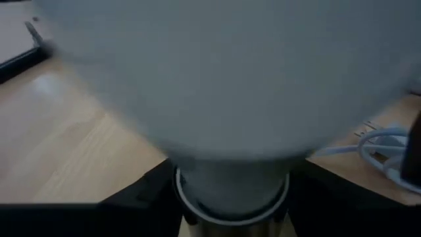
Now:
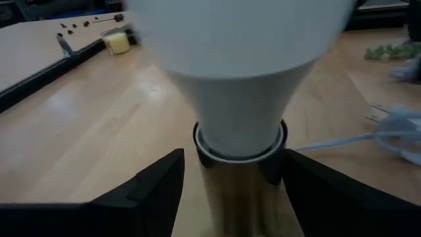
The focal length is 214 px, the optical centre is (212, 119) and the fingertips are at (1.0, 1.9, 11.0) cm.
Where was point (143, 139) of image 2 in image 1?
[106, 151]
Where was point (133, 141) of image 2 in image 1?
[97, 152]
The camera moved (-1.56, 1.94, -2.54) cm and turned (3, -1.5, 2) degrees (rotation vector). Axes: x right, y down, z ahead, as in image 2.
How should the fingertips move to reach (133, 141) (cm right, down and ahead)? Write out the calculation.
Match in image 1: (97, 152)
Lens distortion: small
Corrected for the turn = (97, 152) rotated by (-3, 1.5, -2) degrees = (104, 167)
Parallax in x = 104 − 133 = -29 px
Pixels from centre = 104 − 212 = -108 px
Depth = (focal length × move right − pixels from centre × move ahead) ÷ parallax = (214 × (-1.56) − (-108) × (-2.54)) ÷ (-29) = (-333.84 − 274.32) ÷ (-29) = -608.16 ÷ (-29) = 21.0 cm
Right of the camera = (x − centre x) × depth ÷ focal length = (133 − 212) × 21.0 ÷ 214 = -7.8 cm
Down from the camera = (y − centre y) × depth ÷ focal length = (141 − 119) × 21.0 ÷ 214 = 2.2 cm
Offset = (right, down, depth) − fingertips = (-7.8, 2.2, 21.0) − (1.0, 1.9, 11.0) = (-8.8, 0.3, 10.0) cm
Is that point where the fingertips would close? no
